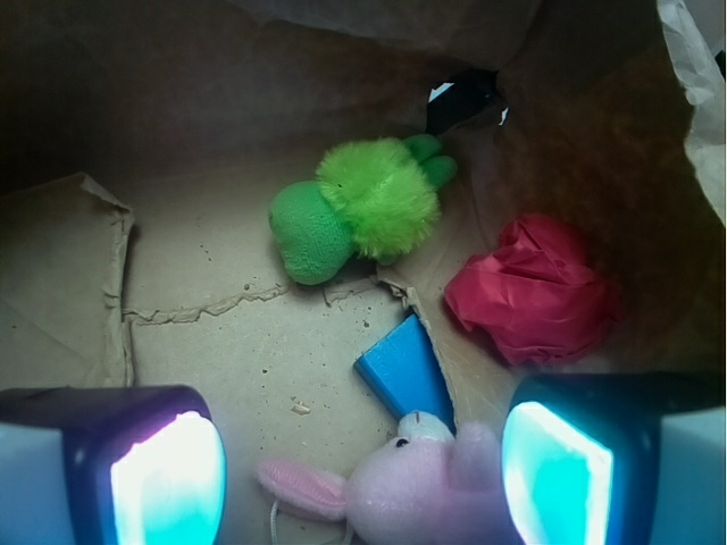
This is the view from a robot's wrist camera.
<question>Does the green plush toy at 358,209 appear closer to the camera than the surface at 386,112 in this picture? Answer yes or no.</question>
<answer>yes</answer>
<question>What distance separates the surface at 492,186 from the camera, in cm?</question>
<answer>The distance between the lens and the surface at 492,186 is 16.8 centimetres.</answer>
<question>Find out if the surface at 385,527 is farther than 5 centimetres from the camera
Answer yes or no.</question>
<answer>yes</answer>
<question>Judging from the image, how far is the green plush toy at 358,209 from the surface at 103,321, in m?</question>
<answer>The estimated distance from the surface at 103,321 to the green plush toy at 358,209 is 0.103 metres.</answer>
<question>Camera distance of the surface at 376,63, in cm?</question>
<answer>The range from the camera to the surface at 376,63 is 15.6 centimetres.</answer>
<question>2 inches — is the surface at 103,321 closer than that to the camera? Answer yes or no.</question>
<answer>no</answer>
